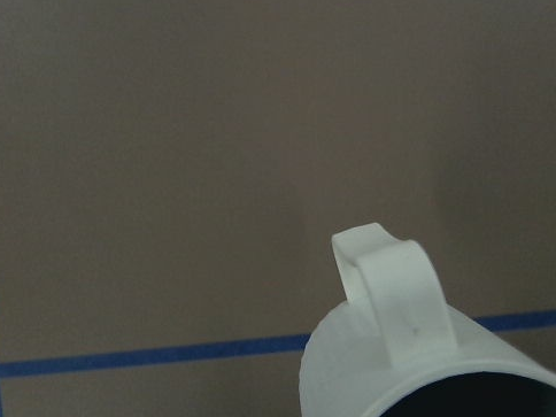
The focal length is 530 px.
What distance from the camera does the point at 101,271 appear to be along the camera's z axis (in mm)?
338

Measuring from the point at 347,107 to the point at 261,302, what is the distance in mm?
130

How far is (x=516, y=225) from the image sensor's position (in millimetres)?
315

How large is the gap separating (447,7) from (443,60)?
0.032 meters

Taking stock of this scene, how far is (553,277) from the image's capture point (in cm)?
31.4

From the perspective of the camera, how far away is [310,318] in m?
0.328

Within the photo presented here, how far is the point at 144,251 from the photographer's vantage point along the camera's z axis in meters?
0.336

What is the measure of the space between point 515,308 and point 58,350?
0.926 ft

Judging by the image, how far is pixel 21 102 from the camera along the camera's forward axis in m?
0.340

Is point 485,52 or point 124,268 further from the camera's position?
point 124,268

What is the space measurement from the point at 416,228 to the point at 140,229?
0.169 metres

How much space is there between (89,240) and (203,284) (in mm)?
78

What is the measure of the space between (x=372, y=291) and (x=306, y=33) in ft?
0.668

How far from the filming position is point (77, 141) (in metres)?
0.337

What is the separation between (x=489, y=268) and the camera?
1.040ft

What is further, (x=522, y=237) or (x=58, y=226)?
(x=58, y=226)

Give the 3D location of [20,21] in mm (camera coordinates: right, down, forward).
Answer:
(-165, -120, 339)

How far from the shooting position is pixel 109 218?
337mm

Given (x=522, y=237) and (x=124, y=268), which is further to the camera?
(x=124, y=268)

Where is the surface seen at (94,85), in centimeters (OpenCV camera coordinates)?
(-11.6, -7.8, 33.5)

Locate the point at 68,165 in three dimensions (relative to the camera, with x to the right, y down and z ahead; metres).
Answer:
(-0.133, -0.027, 0.338)
